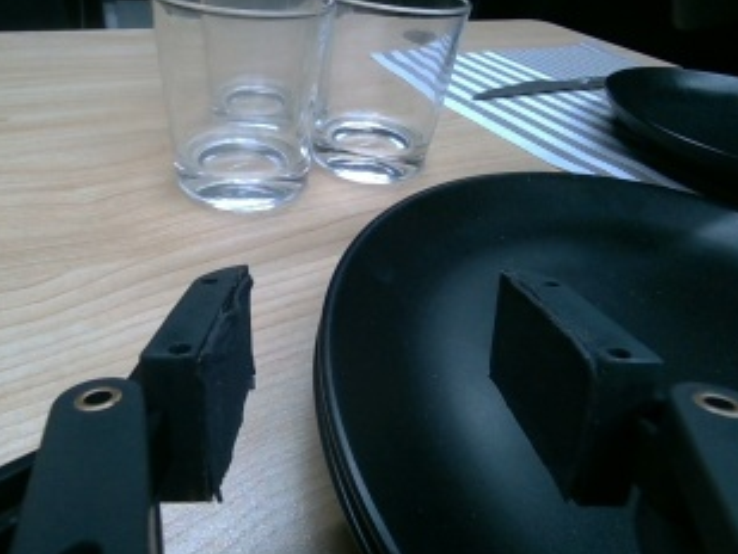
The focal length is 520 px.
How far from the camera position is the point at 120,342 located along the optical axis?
16.0cm

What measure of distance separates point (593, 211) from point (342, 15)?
0.431 ft

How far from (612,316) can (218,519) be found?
0.143m

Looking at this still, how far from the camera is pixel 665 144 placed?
31.1 centimetres

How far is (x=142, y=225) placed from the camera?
211mm

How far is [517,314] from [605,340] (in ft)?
0.060

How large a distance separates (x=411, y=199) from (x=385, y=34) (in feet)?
0.279

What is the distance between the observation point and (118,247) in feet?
0.649

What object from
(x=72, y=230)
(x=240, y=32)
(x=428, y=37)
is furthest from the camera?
(x=428, y=37)

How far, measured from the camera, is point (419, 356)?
15.5cm

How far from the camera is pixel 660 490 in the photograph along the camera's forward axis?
0.223 ft

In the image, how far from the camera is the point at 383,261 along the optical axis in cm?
16.3

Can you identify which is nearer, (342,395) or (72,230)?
(342,395)

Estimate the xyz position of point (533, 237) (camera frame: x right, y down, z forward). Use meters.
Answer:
(0.062, -0.015, 0.204)

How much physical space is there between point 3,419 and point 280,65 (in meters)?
0.150

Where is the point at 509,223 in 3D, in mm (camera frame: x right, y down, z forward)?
(53, -20, 202)

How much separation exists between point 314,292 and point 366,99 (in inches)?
3.98

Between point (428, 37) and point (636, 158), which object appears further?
point (636, 158)

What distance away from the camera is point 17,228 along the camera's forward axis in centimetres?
19.7

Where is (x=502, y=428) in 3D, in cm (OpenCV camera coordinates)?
(3.6, 4.2, 14.6)

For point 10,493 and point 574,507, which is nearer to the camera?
point 10,493

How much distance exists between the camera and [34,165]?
235 millimetres

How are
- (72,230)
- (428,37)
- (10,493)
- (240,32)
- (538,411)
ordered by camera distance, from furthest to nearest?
1. (428,37)
2. (72,230)
3. (240,32)
4. (538,411)
5. (10,493)
